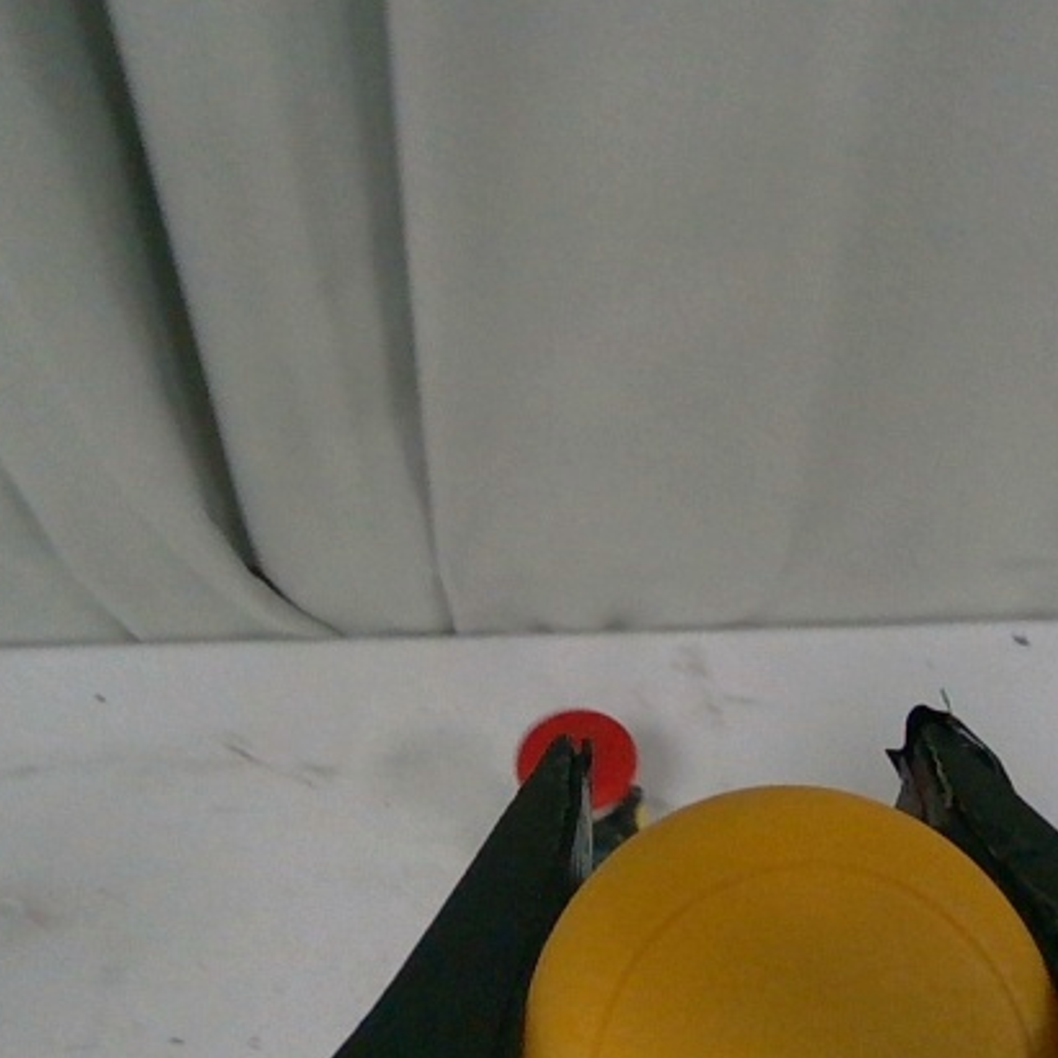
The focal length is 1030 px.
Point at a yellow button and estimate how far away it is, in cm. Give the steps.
Pixel: (788, 956)
Opposite edges: (544, 956), (1038, 956)
Size in the image = 1038 − 544 = 494 px
Real size ≈ 3.3 cm
Depth = focal length × real size ÷ size in the image = 1030 × 3.3 ÷ 494 = 6.9 cm
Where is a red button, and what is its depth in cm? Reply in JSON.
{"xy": [595, 727], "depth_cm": 32.3}
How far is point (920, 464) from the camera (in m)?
0.369
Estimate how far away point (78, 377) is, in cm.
31.2
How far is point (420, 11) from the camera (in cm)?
23.8
